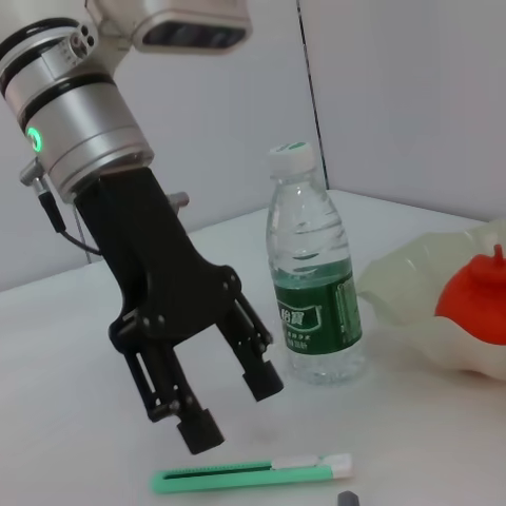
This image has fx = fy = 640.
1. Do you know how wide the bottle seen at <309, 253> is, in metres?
0.056 m
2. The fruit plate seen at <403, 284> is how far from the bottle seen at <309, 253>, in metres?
That's roughly 0.129 m.
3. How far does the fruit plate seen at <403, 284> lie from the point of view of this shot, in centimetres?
53.3 cm, roughly.
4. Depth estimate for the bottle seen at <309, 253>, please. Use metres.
Depth: 0.443 m.
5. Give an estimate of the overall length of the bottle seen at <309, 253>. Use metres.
Maybe 0.176 m.
